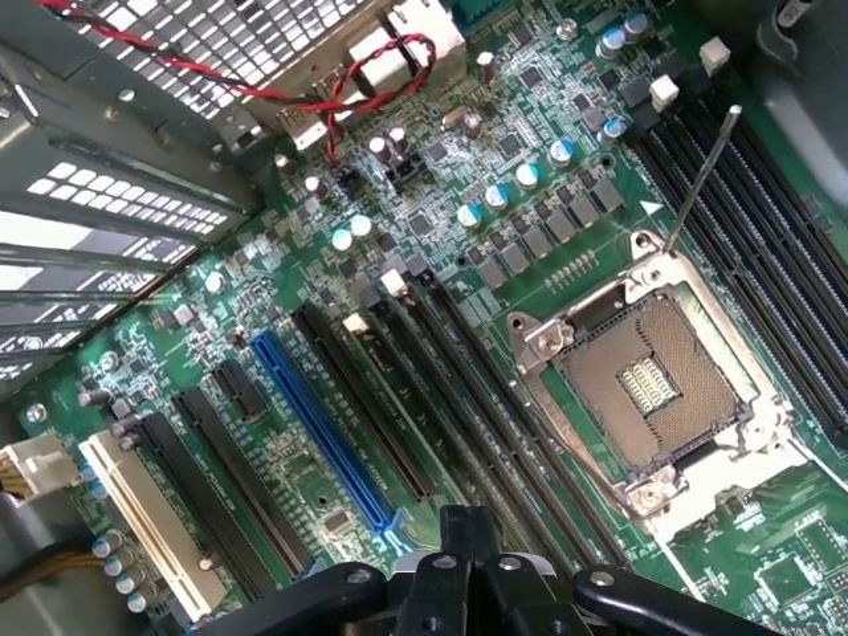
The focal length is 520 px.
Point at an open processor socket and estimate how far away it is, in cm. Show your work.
Location: (656, 384)
Endpoints: (599, 428), (738, 330)
Size in pixels = √((738 - 599)² + (428 - 330)²) = 170 px
True size ≈ 6.4 cm
Depth = focal length × true size / size in pixels = 520 × 6.4 / 170 = 19.6 cm
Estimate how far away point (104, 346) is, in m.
0.222
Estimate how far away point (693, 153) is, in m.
0.191
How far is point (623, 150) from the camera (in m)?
0.197
